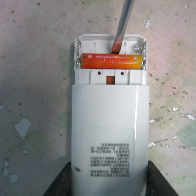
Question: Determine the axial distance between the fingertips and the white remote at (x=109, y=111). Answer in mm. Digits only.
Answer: 8

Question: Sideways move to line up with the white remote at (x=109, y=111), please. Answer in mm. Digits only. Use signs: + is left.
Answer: -2

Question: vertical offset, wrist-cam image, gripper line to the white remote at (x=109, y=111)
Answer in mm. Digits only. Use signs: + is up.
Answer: 41

